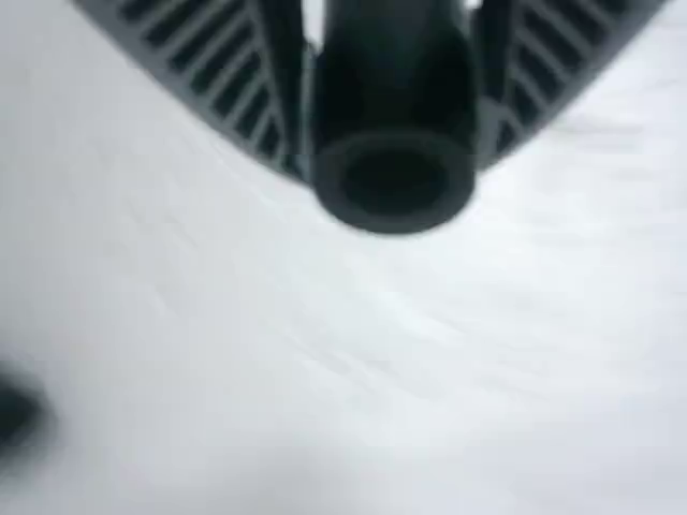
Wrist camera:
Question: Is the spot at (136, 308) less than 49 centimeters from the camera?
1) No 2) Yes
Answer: 2)

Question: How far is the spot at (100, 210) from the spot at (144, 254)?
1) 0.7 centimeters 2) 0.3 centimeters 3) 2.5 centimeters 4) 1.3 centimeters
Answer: 3)

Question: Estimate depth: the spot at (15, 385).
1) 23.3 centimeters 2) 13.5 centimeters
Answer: 1)

